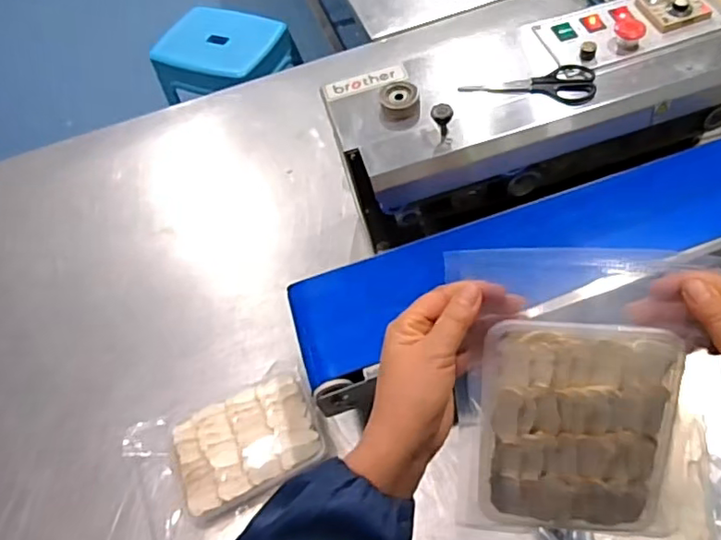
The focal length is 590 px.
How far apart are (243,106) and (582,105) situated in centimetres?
68.9

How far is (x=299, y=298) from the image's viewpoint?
28.78 inches

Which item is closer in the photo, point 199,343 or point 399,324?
point 399,324

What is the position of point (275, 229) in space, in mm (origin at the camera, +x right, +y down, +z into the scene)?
(-131, -67, 961)

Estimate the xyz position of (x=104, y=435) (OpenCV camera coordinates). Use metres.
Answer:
(-0.323, 0.210, 0.821)

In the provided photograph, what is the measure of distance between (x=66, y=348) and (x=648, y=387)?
78.6cm

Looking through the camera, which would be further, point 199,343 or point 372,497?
point 199,343

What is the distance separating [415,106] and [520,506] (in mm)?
450

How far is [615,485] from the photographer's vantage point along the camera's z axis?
41.9cm

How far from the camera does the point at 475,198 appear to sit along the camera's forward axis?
0.73 metres

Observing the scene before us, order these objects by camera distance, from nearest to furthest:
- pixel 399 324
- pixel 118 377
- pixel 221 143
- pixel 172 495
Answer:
1. pixel 399 324
2. pixel 172 495
3. pixel 118 377
4. pixel 221 143

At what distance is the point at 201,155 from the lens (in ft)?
3.56

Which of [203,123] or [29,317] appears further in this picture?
[203,123]

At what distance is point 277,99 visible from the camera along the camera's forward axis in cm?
110.5

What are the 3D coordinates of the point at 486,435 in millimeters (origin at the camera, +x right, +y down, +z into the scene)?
(94, 122, 434)

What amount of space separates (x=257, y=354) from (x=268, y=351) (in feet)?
0.05

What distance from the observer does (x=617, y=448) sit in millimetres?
407

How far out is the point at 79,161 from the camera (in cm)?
110.4

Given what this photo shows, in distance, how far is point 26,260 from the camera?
3.156 feet

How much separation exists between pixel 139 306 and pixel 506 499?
641 mm

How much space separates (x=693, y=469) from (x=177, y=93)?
1.54 meters

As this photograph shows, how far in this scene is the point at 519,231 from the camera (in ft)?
2.67

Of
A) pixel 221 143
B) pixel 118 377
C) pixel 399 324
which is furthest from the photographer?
pixel 221 143
